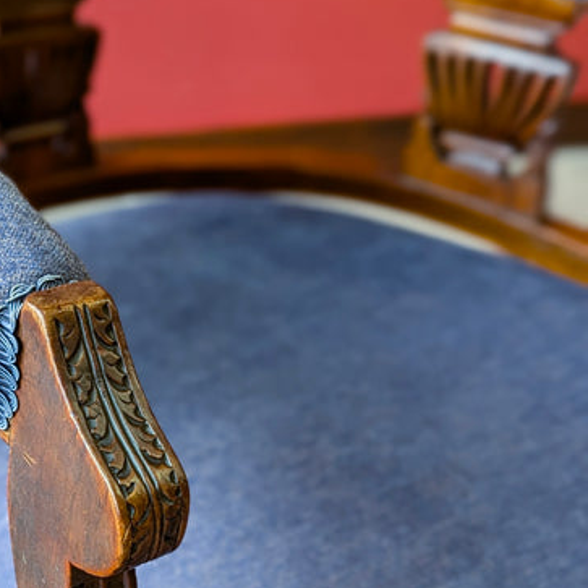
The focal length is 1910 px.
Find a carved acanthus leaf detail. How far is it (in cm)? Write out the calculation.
Pixel: (122, 428)
Endpoints: (80, 305), (167, 548)
Size in pixels = sqrt((167 - 80)^2 + (548 - 305)^2) = 258 px
Physical size: about 10.5 cm
Depth = focal length * physical size / size in pixels = 1910 * 10.5 / 258 = 77.7 cm
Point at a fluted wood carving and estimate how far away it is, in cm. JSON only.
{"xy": [493, 91], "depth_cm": 145.2}
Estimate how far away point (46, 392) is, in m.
0.789
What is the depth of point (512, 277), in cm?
142.0
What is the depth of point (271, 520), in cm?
112.8
